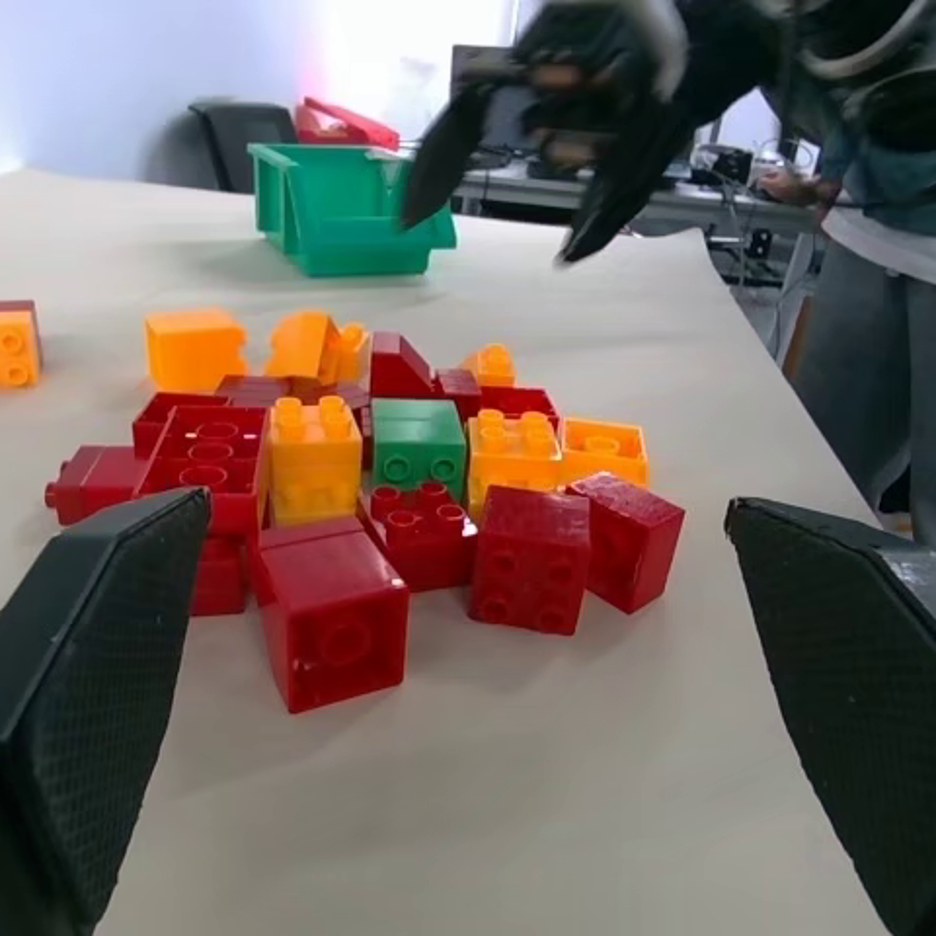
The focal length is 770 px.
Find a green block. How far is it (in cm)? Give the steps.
Position in the image: (418, 433)
Opposite edges: (375, 450), (465, 450)
Size in the image = 465 - 375 = 90 px
Real size ≈ 2.9 cm
Depth = focal length × real size / size in the image = 770 × 2.9 / 90 = 24.8 cm
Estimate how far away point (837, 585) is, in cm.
7.6
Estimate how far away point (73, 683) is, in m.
0.062
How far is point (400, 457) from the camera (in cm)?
24.3
